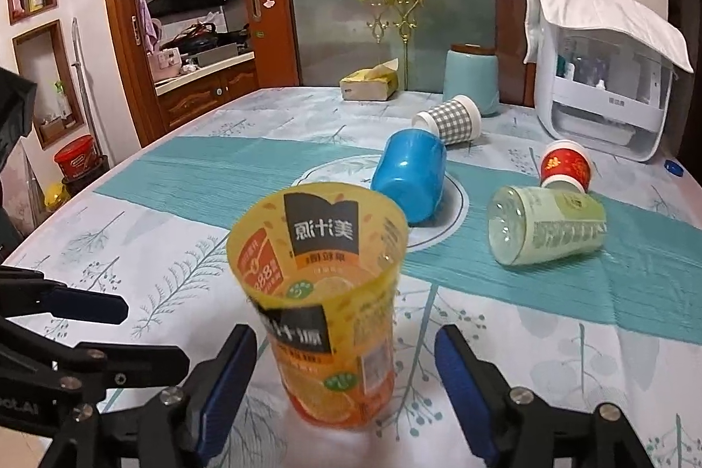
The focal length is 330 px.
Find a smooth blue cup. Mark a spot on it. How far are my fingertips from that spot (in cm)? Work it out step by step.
Where the fingertips would meet: at (348, 334), depth ≈ 12.9 cm
Smooth blue cup: at (411, 169), depth ≈ 29.3 cm
Forward = object depth - fingertip depth = 29.3 - 12.9 = 16.4 cm
Right of the fingertips ≈ 6.0 cm
Down from the fingertips ≈ -10.4 cm
Distance = √(forward² + right² + down²) = √(16.4² + 6.0² + (-10.4)²) = 20.3 cm
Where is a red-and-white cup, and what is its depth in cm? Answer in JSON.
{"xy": [567, 167], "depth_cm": 28.3}
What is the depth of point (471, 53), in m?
0.497
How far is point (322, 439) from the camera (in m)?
0.166
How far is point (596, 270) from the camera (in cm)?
24.3
